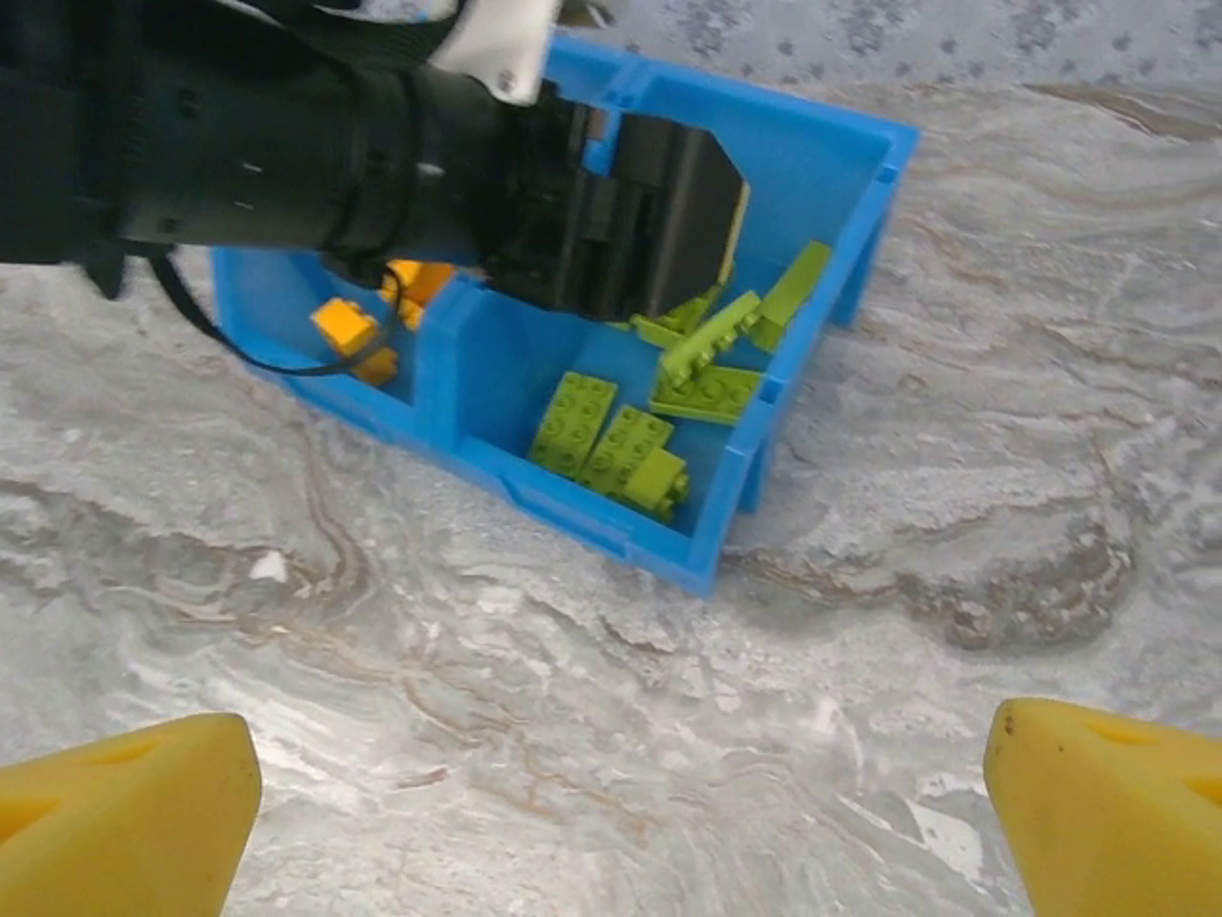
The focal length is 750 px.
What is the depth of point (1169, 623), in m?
0.35
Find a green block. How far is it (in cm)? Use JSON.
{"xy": [583, 400], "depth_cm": 42.6}
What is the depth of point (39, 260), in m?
0.14
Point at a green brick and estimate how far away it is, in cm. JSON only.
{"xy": [799, 281], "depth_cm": 42.4}
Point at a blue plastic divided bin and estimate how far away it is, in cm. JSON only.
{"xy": [485, 362], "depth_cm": 36.1}
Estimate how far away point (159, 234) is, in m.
0.17
